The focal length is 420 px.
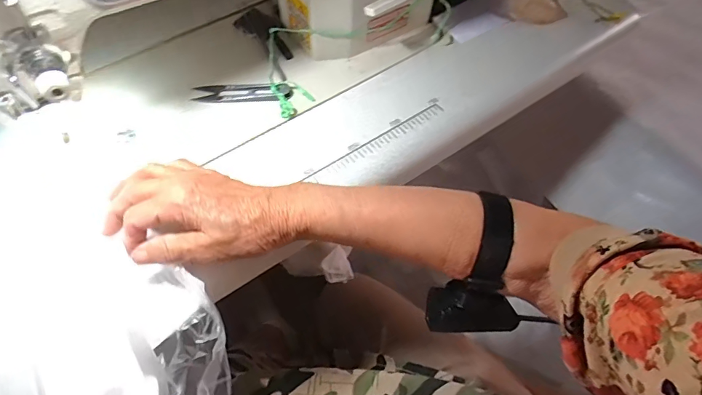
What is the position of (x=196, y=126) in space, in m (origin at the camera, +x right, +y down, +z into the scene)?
(-0.152, -0.070, 0.404)

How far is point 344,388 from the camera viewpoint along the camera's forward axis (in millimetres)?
451

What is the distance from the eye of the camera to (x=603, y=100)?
59.0cm

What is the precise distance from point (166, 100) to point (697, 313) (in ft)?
1.428

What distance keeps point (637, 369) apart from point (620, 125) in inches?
17.52

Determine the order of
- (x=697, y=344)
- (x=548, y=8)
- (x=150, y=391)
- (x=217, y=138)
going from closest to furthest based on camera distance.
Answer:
(x=697, y=344) → (x=150, y=391) → (x=217, y=138) → (x=548, y=8)

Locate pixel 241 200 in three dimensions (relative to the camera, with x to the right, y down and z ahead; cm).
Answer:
(-8.1, 0.2, 30.3)

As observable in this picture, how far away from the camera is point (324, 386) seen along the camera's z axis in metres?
0.457

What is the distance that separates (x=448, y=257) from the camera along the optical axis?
306 mm

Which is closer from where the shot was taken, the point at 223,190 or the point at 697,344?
the point at 697,344

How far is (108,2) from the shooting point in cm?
27.2

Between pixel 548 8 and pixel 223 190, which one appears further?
pixel 548 8

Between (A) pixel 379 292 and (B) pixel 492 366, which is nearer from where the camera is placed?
(B) pixel 492 366

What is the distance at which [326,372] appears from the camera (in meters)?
0.464

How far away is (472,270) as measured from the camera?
0.309 metres

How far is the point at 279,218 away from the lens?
30.3cm

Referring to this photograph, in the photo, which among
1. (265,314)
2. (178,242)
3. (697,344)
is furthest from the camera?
(265,314)

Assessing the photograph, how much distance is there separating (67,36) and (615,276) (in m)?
0.379

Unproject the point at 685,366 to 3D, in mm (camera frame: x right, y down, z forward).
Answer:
(159, 80, 208)

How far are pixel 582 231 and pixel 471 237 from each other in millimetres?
70

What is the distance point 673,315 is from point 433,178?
540 mm

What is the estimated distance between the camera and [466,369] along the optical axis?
44.6 centimetres

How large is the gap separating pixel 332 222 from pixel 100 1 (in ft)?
0.705
